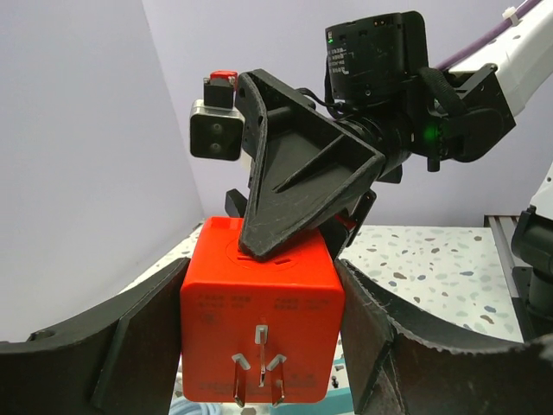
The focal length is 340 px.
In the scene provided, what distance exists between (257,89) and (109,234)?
63.9 cm

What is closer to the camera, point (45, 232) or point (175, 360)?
point (175, 360)

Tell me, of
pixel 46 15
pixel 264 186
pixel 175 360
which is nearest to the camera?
pixel 175 360

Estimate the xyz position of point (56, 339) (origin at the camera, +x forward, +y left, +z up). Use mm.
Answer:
(67, 45, -26)

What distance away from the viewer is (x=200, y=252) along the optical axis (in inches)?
5.19

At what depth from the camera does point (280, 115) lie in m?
0.180

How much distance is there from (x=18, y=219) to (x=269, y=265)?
607 millimetres

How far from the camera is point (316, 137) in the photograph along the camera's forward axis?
180 mm

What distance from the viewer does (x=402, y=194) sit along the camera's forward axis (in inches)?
29.82

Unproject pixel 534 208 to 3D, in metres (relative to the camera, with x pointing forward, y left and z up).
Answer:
(0.398, -0.302, 0.002)

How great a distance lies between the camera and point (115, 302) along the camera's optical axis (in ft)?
0.310

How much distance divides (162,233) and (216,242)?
0.769 metres

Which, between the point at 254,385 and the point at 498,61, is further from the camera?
the point at 498,61

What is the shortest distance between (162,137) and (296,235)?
2.586ft

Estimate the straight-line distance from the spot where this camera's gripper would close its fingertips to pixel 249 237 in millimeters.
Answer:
21

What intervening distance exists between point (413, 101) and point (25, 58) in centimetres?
62.9

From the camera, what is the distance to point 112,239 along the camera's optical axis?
72.0cm

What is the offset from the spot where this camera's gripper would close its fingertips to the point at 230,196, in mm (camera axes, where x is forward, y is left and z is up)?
(111, 32, 35)

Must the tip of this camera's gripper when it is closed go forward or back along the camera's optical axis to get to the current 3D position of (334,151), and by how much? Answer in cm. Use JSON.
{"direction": "forward", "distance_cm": 1.9}

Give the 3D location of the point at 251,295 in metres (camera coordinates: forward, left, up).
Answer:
(0.115, 0.010, -0.029)

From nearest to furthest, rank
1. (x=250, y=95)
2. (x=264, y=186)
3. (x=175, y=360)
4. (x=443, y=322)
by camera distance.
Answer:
(x=443, y=322) → (x=175, y=360) → (x=264, y=186) → (x=250, y=95)

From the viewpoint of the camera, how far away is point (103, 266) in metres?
0.701

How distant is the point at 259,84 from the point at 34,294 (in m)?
0.606

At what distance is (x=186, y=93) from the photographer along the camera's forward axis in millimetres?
858

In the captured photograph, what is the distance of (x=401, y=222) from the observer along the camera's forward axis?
78.4cm

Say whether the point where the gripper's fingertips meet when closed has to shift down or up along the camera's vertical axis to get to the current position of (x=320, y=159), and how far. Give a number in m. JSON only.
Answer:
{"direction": "up", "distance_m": 0.049}

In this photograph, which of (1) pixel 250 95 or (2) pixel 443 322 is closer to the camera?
(2) pixel 443 322
